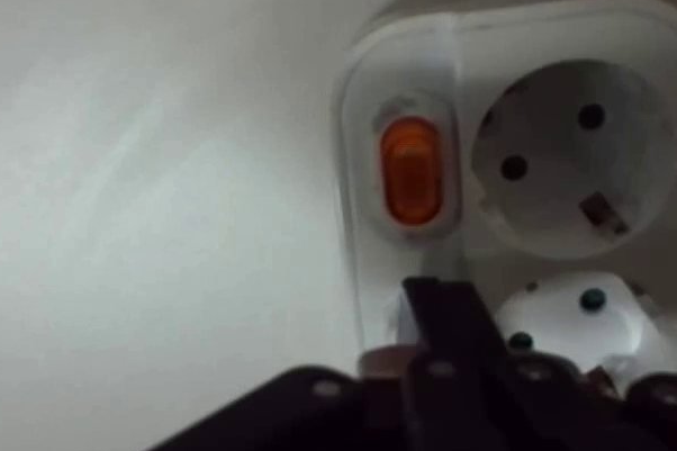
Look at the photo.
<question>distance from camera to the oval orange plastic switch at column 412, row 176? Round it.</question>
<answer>0.17 m</answer>
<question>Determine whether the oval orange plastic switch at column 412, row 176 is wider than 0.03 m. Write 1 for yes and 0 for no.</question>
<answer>0</answer>
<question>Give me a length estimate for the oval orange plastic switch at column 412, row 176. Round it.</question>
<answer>0.02 m</answer>
